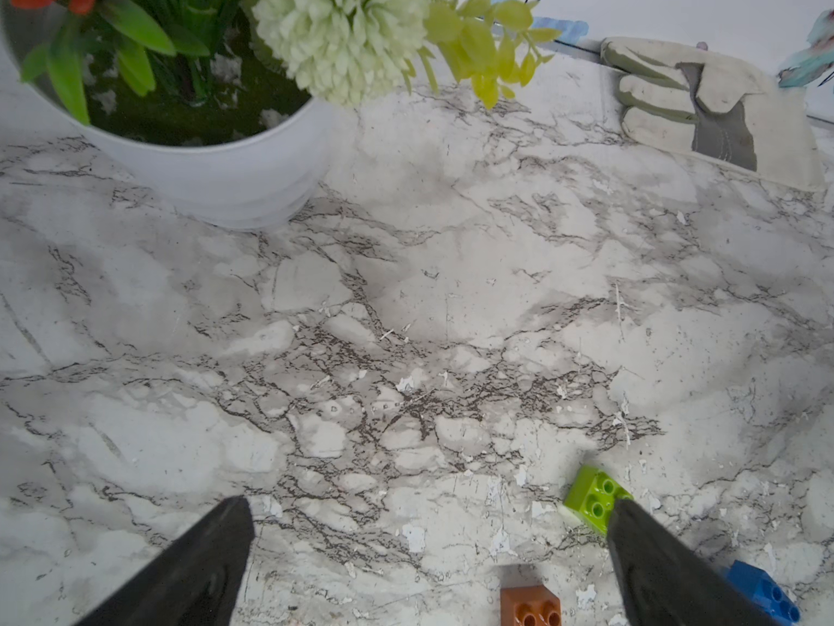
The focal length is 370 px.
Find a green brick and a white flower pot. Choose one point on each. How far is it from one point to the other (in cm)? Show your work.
Green brick: pixel (595, 491), depth ≈ 24.5 cm
White flower pot: pixel (242, 184), depth ≈ 16.8 cm
Difference across the image ≈ 25.9 cm
Depth difference = 24.5 − 16.8 = 7.7 cm
Distance = √(difference across the image² + depth difference²) = √(25.9² + 7.7²) = 27.0 cm
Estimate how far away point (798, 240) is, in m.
0.362
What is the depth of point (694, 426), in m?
0.291
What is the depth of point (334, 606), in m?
0.215
